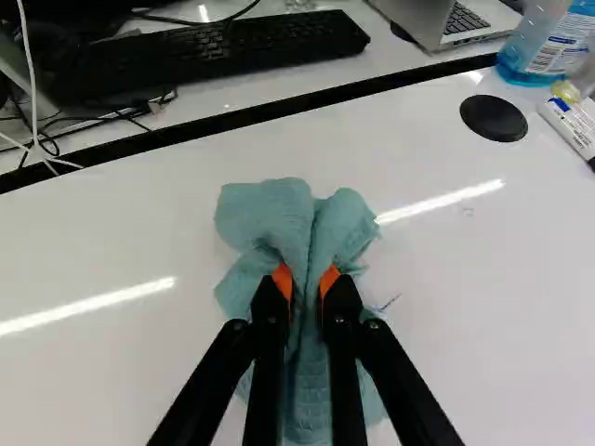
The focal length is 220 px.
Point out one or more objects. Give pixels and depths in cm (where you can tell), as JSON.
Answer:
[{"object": "open laptop", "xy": [410, 19], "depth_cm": 34.0}, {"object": "green towel", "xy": [265, 209], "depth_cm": 15.2}, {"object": "white marker", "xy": [571, 126]}, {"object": "black keyboard", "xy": [214, 44], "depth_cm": 30.7}, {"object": "round black cable grommet", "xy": [495, 118]}, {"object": "spray bottle", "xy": [544, 52], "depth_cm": 27.5}]

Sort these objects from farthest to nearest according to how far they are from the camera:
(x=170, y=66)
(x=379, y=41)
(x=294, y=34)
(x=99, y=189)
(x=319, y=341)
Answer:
(x=379, y=41), (x=294, y=34), (x=170, y=66), (x=99, y=189), (x=319, y=341)

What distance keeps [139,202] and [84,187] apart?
0.256 ft

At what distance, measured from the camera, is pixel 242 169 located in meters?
0.265

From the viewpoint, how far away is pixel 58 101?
10.90 inches

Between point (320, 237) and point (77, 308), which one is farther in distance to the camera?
point (77, 308)

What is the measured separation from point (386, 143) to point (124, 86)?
34.9cm

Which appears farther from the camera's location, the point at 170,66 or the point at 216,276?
the point at 170,66

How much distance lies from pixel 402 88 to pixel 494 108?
128 millimetres

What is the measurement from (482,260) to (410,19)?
0.384 metres

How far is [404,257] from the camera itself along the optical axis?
0.221 metres

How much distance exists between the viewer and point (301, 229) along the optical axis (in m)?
0.138

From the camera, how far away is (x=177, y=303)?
0.204 m

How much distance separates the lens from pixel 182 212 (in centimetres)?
24.2

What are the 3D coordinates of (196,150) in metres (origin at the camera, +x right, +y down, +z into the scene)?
(-0.137, -0.103, 0.277)

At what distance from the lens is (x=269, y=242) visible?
145 millimetres

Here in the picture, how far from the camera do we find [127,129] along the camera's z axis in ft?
0.930

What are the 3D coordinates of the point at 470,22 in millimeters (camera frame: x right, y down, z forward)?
(275, -349, 355)
